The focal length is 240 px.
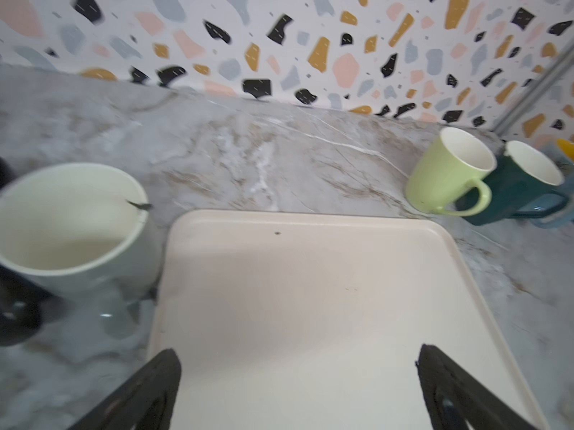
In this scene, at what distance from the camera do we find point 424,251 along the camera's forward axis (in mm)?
332

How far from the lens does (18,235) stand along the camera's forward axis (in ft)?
0.527

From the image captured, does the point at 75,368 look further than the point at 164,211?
No

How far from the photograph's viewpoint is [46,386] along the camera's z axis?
7.34 inches

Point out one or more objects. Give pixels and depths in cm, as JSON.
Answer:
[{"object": "beige tray", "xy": [314, 297], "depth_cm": 26.2}]

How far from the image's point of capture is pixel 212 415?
7.52 inches

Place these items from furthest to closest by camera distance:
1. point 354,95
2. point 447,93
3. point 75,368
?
point 447,93, point 354,95, point 75,368

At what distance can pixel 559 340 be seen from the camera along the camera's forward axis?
0.299 m

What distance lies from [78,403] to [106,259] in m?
0.123

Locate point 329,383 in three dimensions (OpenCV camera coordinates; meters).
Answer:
(0.040, 0.148, 0.219)

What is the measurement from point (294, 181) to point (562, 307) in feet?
1.438

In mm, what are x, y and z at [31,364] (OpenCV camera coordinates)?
(-195, 107, 192)

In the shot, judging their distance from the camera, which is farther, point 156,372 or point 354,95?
point 354,95

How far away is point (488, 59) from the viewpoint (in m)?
0.504

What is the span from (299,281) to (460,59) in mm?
561

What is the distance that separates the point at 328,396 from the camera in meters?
0.213

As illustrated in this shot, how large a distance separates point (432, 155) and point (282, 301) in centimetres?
27.7

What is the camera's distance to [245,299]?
0.245 metres
